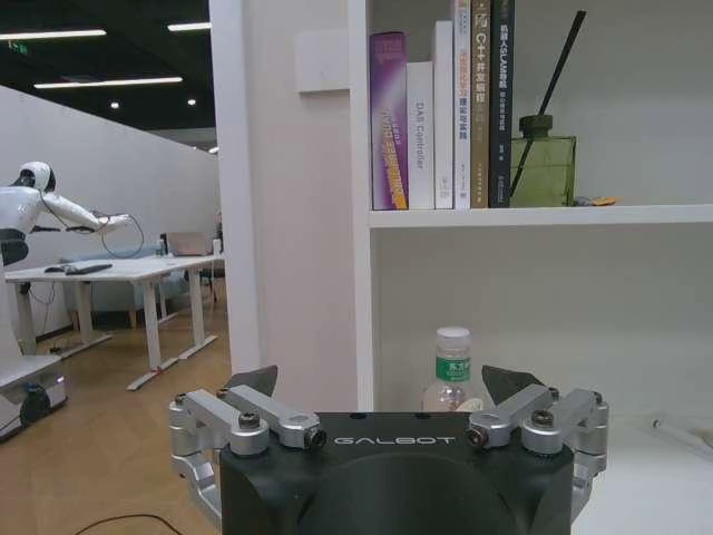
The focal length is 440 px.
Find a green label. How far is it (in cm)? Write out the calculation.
Pixel: (449, 370)
Endpoints: (436, 369), (469, 369)
Apparent span = 469 - 436 = 33 px
Real span ≈ 3.8 cm
Depth = focal length * real span / apparent span = 440 * 3.8 / 33 = 50.7 cm
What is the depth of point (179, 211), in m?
5.70
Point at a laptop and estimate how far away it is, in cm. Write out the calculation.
Pixel: (184, 244)
Endpoints: (167, 244), (206, 244)
Apparent span = 206 - 167 = 39 px
Real span ≈ 40.1 cm
Depth = focal length * real span / apparent span = 440 * 40.1 / 39 = 452.4 cm
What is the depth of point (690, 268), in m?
0.68
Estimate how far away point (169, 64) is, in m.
5.52
